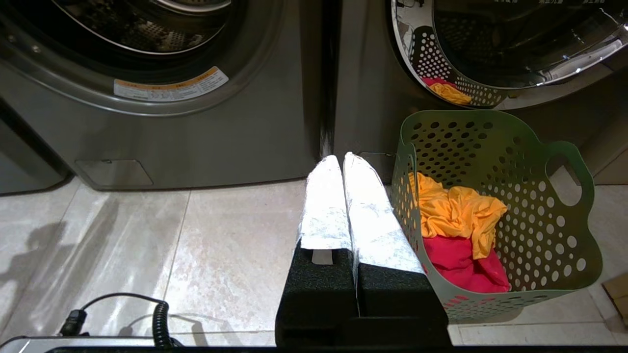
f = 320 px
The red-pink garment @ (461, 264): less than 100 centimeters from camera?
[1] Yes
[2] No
1
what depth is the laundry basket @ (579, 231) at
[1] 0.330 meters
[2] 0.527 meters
2
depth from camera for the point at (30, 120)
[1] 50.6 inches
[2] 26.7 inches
2
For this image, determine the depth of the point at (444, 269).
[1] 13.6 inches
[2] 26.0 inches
2
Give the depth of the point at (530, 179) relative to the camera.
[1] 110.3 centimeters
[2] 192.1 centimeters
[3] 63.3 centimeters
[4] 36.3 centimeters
3
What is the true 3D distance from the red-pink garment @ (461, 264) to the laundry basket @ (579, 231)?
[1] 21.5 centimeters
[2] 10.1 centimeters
1
